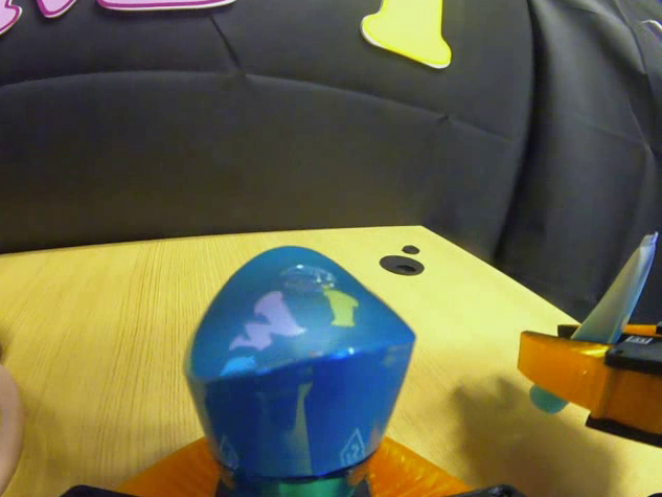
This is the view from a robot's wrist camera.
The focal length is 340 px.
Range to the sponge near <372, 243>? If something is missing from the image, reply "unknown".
unknown
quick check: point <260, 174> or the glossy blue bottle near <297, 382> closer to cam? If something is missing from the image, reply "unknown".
the glossy blue bottle near <297, 382>
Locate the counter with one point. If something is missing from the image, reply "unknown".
<118, 310>
